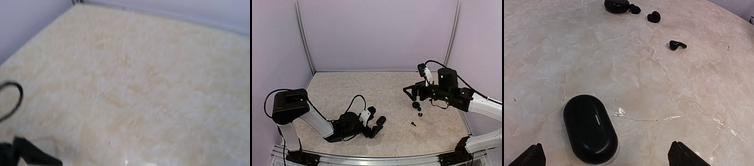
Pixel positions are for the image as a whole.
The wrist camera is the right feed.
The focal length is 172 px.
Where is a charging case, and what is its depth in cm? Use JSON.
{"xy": [590, 128], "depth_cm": 13.6}
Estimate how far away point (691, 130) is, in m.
0.157
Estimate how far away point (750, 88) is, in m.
0.201
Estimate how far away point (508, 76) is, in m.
0.194
